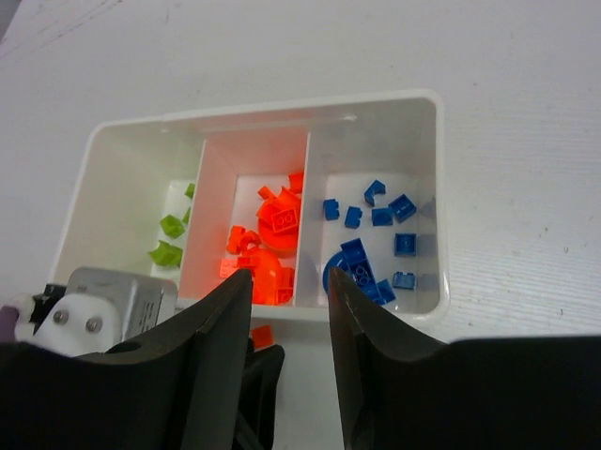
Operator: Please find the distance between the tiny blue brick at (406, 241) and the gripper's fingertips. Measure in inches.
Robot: 6.1 in
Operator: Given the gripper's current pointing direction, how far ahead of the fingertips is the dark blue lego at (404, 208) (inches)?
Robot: 4.6 in
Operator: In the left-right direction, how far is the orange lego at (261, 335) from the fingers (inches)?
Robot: left: 1.1 in
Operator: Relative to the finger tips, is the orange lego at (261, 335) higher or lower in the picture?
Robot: lower
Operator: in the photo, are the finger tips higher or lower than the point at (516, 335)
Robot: higher
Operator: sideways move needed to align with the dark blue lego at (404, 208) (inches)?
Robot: right: 3.4 in
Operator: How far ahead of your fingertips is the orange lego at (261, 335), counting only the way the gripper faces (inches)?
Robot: 1.8 in
